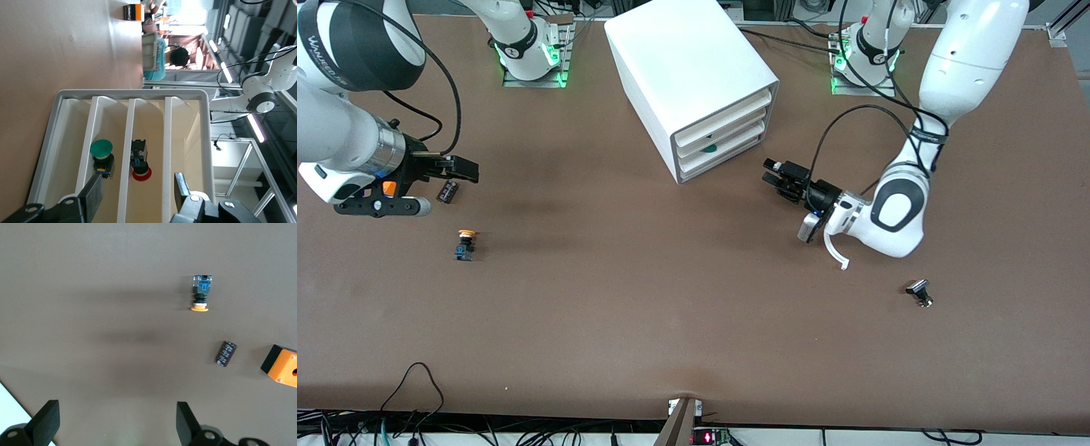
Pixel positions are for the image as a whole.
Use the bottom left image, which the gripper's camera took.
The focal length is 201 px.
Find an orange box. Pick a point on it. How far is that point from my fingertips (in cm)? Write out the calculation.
Where the fingertips would meet: at (119, 406), depth ≈ 16.4 cm
Orange box: at (281, 366), depth ≈ 47.9 cm
Forward = object depth - fingertip depth = 47.9 - 16.4 = 31.5 cm
Right of the fingertips ≈ 36.9 cm
Down from the fingertips ≈ 2.0 cm
Straight-line distance = sqrt(forward^2 + right^2 + down^2) = sqrt(31.5^2 + 36.9^2 + 2.0^2) = 48.6 cm
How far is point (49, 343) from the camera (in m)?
0.517
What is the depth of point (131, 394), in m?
0.570
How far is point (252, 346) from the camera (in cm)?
51.9
